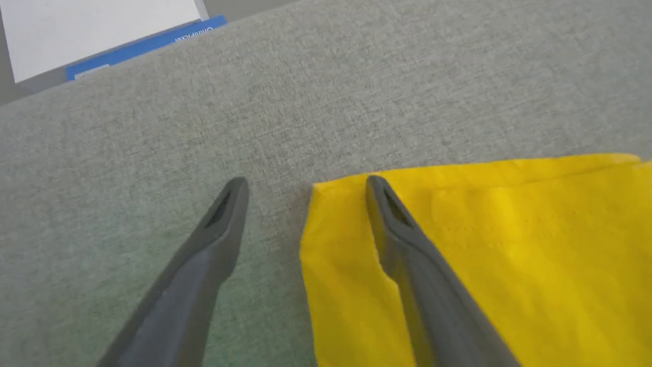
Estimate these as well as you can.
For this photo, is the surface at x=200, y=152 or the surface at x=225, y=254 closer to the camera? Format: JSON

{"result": "surface at x=225, y=254"}

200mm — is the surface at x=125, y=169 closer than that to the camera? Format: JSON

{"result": true}

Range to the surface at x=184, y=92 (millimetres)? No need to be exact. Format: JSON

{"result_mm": 112}

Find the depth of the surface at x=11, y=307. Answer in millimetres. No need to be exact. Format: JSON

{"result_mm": 92}

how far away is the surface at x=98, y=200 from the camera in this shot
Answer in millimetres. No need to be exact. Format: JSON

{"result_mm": 101}

